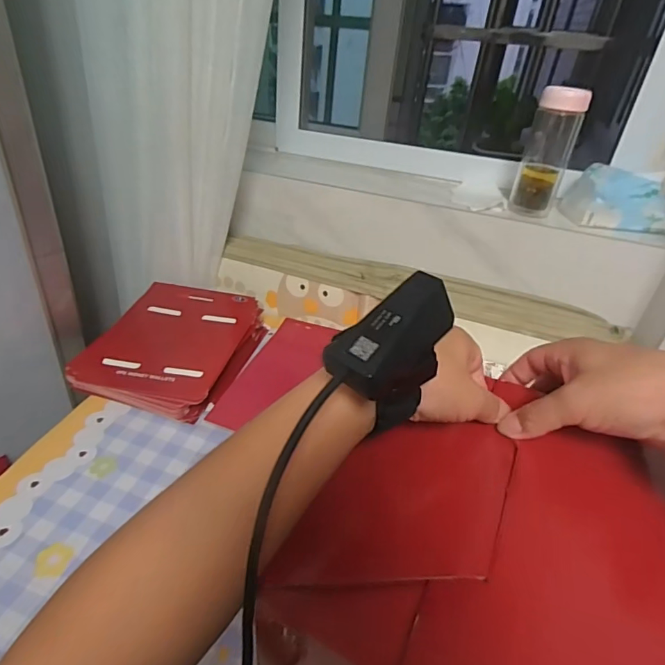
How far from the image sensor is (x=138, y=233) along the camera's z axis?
2.695 feet

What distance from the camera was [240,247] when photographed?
828mm

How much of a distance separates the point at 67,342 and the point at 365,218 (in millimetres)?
514

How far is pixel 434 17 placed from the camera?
3.256ft

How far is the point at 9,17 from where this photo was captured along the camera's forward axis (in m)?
0.491

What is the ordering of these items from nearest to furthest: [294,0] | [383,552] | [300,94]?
[383,552] → [294,0] → [300,94]

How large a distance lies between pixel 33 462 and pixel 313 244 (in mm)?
549

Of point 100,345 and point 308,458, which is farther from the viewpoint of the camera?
point 100,345

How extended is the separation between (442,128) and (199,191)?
618mm

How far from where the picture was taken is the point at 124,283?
0.897 m

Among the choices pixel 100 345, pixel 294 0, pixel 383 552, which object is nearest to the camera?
pixel 383 552

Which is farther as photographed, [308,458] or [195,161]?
[195,161]

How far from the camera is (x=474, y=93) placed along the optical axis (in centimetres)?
104.0

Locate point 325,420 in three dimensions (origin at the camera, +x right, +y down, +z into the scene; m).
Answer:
(-0.004, 0.046, 0.249)

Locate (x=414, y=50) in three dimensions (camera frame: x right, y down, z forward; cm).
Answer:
(18.0, -62.7, 103.0)

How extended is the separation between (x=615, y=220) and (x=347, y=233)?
40.6 cm

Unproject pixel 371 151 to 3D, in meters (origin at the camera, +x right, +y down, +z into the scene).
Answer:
(0.075, -0.359, 0.922)

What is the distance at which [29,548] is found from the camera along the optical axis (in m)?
0.480

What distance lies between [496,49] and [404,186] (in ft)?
1.536

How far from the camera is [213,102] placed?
0.675 metres

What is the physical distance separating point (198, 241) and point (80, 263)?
26.9 cm

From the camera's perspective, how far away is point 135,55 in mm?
658
